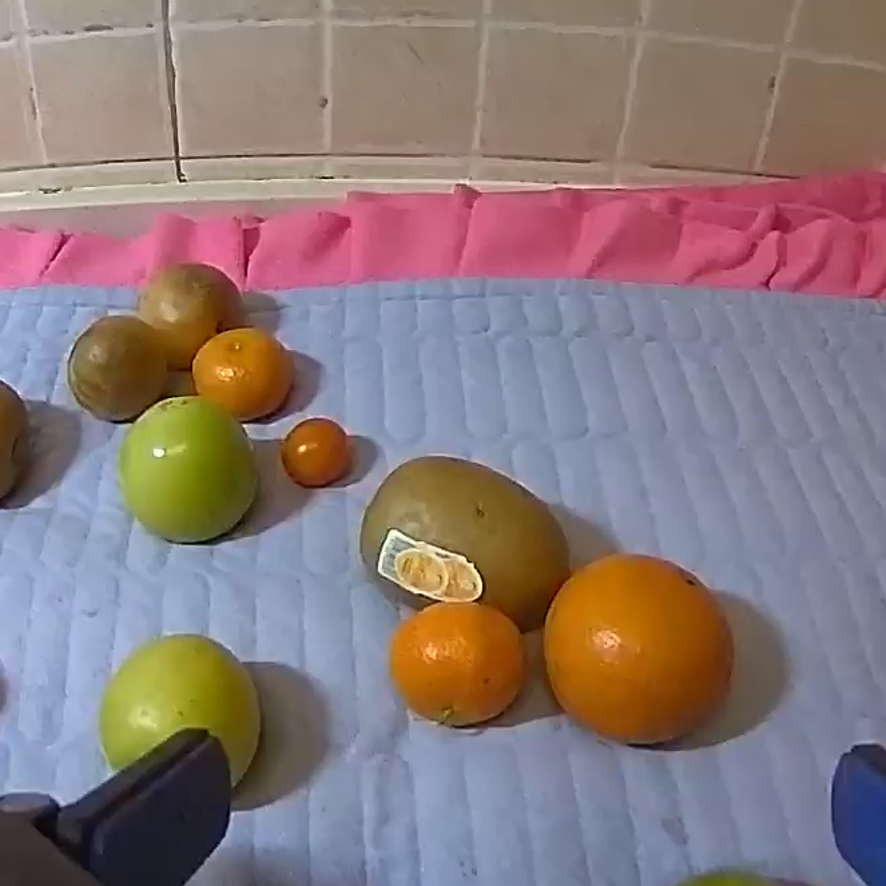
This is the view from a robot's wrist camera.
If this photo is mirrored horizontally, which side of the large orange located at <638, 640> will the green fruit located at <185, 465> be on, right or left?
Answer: right
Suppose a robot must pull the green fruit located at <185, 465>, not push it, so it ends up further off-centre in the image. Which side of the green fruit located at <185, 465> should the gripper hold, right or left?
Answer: left
